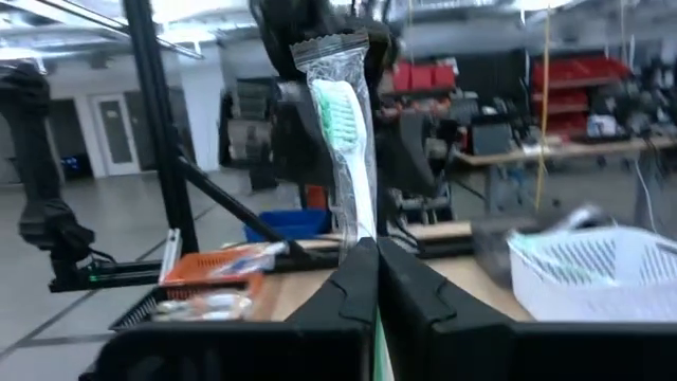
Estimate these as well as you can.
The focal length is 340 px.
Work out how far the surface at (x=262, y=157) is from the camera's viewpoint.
Roughly 232 millimetres.

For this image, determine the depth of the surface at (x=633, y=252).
Roughly 484 millimetres.

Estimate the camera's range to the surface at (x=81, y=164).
Roughly 4878 millimetres.

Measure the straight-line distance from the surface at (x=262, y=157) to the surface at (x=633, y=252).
Roughly 547 millimetres.

